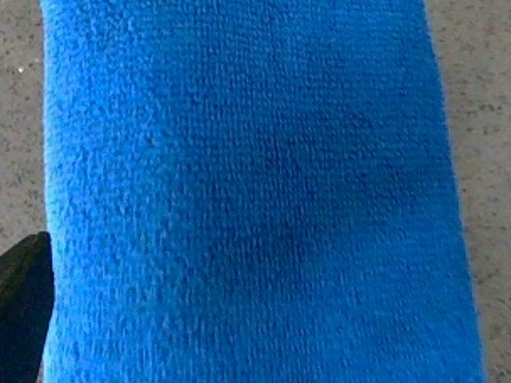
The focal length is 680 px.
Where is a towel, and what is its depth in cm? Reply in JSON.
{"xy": [243, 162], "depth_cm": 16.2}
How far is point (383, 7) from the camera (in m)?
0.190
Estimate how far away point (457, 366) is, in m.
0.166
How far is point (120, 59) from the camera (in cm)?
16.6
